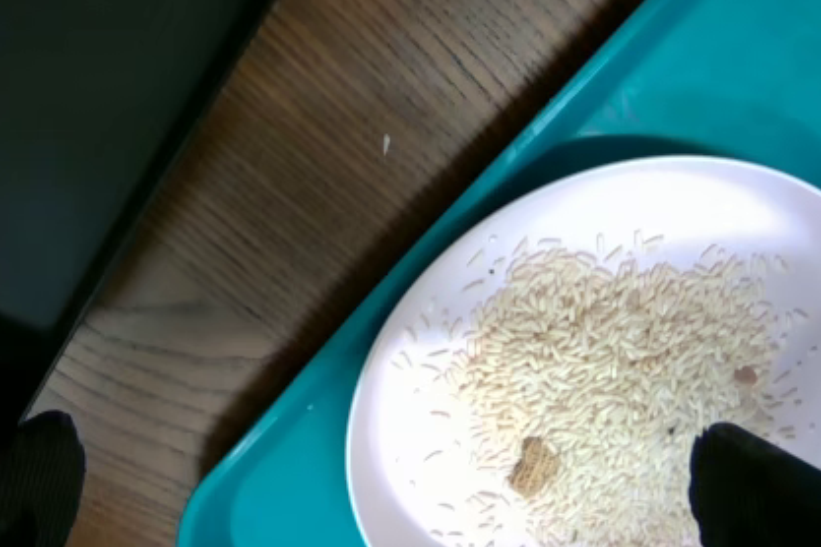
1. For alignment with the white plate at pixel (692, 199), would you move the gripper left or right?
Right
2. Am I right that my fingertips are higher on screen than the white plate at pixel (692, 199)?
No
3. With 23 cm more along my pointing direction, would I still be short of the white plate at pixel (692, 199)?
No
